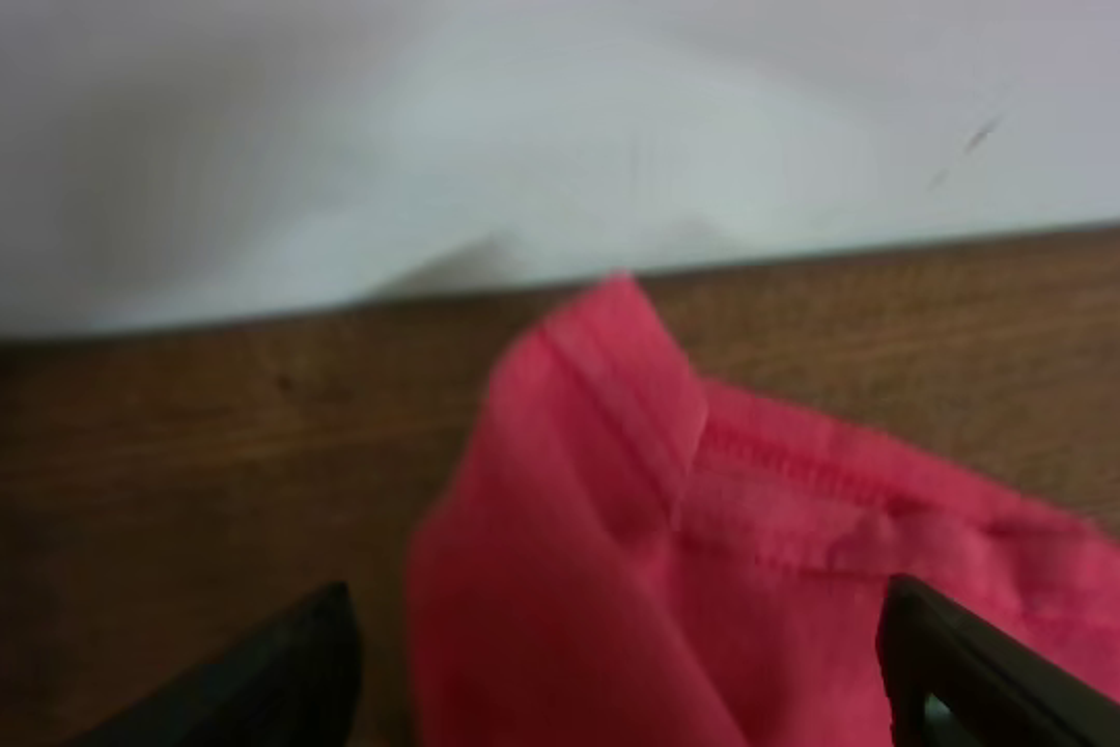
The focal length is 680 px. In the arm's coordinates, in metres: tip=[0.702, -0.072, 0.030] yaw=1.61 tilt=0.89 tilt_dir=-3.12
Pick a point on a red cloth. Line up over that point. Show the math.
Red cloth: at (666, 538)
Going straight down, the gripper lands at: (611, 625)
Offset right in the image ~ 0.010 m
Offset up in the image ~ 0.016 m
Image right, in the arm's axes = (cos(yaw), sin(yaw)) = (cos(1.61), sin(1.61)) = (-0.039, 0.999)
Image up, in the arm's axes = (-sin(yaw), cos(yaw)) = (-0.999, -0.039)
Move = offset right * image right + offset up * image up = 0.010 * (-0.039, 0.999) + 0.016 * (-0.999, -0.039) = (-0.016, 0.009) m
Goal = tip + move = (0.702, -0.072) + (-0.016, 0.009) = (0.686, -0.063) m
Distance to move = sqrt((-0.016)**2 + 0.009**2) = 0.018 m
Lined up already (within 0.02 m)? 0.018 < 0.02, so yes
